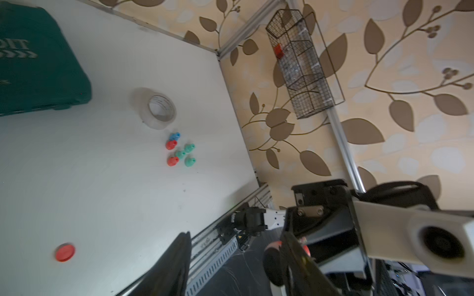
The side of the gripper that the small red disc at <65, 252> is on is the left.
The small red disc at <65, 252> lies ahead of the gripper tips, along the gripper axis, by 13.4 centimeters.
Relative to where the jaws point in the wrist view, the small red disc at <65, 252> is 22.1 centimeters down.
